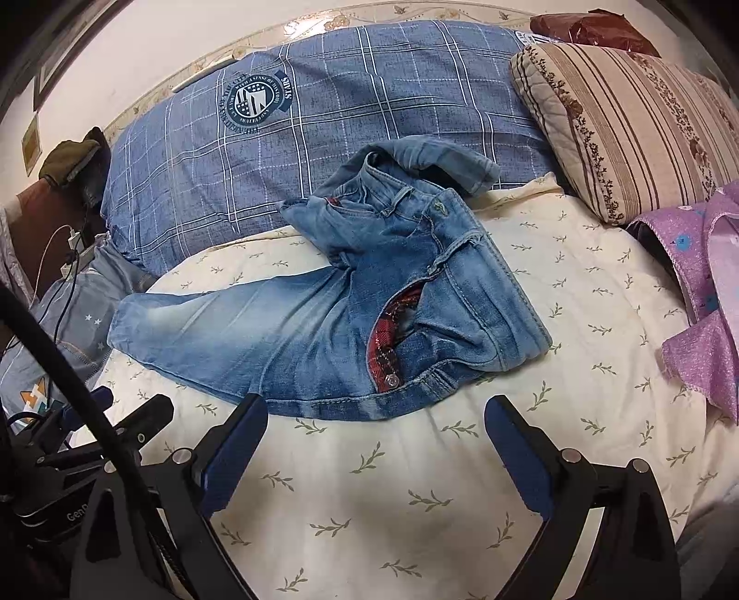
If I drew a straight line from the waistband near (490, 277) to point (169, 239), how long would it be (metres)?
0.602

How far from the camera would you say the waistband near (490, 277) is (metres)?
0.184

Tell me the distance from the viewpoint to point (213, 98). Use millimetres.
375

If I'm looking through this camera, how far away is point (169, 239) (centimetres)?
47.1

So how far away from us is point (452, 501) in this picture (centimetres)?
13.8

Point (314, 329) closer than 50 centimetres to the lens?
yep

